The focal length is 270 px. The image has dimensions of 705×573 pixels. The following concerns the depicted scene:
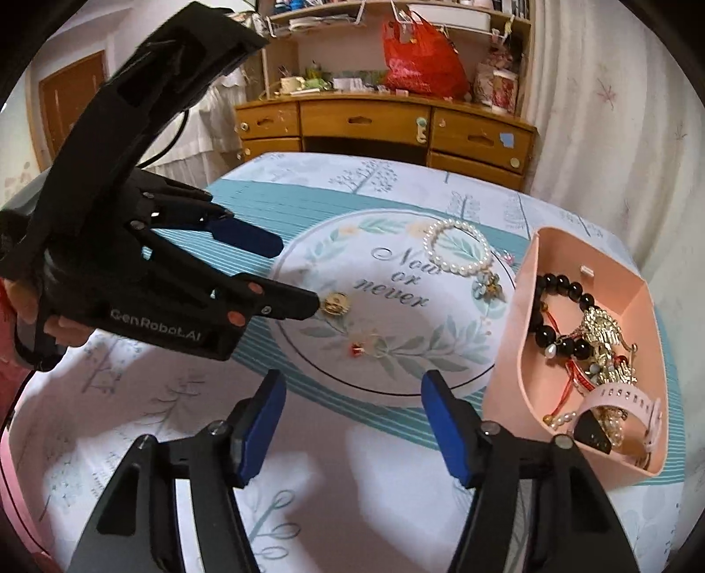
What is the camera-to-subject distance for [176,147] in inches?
39.02

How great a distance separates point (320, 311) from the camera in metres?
0.185

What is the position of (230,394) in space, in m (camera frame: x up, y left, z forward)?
(-0.055, 0.074, 0.144)

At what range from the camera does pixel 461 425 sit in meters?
0.077

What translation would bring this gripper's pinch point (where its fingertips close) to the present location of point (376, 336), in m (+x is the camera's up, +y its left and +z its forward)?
(0.015, -0.014, 0.042)

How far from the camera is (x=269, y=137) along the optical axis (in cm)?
95.5

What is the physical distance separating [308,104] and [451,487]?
1121mm

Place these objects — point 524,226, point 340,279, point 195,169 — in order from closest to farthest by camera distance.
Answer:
point 340,279 < point 524,226 < point 195,169

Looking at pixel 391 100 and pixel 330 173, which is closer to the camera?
pixel 330 173

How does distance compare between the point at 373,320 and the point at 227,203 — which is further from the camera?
the point at 227,203

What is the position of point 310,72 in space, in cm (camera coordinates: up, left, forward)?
(123.2, 22.9, 103.4)

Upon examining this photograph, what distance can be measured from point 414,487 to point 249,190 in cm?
37.8

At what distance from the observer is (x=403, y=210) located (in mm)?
277

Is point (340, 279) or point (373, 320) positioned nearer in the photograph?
point (373, 320)

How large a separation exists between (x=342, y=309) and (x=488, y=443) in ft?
0.438

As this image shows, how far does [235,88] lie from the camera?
90.6 centimetres

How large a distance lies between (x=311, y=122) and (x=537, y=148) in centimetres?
81.7

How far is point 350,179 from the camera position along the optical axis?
0.337 metres

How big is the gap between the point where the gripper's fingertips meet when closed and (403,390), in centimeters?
3.4

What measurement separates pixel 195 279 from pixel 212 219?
0.075 metres

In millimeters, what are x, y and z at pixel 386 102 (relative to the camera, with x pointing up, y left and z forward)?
(677, -111, 721)

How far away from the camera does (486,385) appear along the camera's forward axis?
0.144m

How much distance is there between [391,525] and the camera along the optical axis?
0.315 feet

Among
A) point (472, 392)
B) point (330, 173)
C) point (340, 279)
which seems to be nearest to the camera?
point (472, 392)

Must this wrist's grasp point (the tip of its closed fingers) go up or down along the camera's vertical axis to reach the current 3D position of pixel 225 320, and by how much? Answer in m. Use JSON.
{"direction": "up", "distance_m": 0.030}

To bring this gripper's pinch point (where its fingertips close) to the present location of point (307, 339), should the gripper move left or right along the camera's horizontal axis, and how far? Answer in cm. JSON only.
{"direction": "left", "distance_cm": 3.1}

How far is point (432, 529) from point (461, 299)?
155 mm
